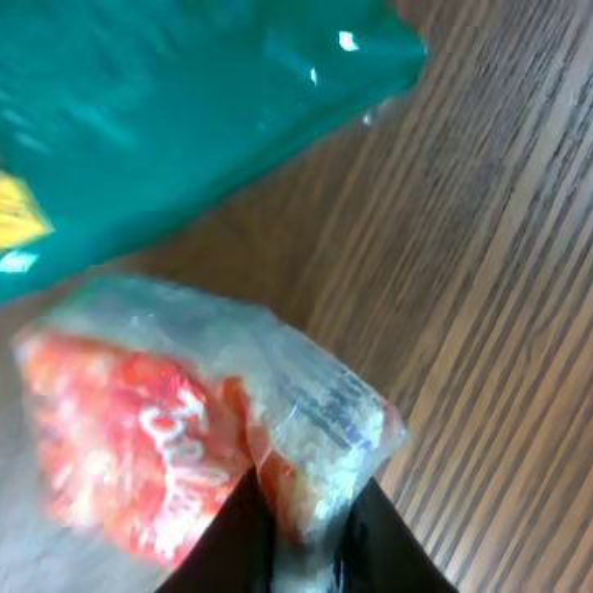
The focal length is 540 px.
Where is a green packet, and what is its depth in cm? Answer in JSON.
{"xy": [63, 121], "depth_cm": 10.7}
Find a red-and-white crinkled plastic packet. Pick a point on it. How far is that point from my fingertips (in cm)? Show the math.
Where the fingertips would meet: at (308, 490), depth ≈ 9.5 cm
Red-and-white crinkled plastic packet: at (188, 392), depth ≈ 9.5 cm
Forward = object depth − fingertip depth = 9.5 − 9.5 = 0.0 cm
Right of the fingertips ≈ -2.1 cm
Down from the fingertips ≈ -1.7 cm
Distance = √(forward² + right² + down²) = √(0.0² + (-2.1)² + (-1.7)²) = 2.7 cm
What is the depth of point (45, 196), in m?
0.110
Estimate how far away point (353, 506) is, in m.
0.077
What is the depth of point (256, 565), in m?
0.064
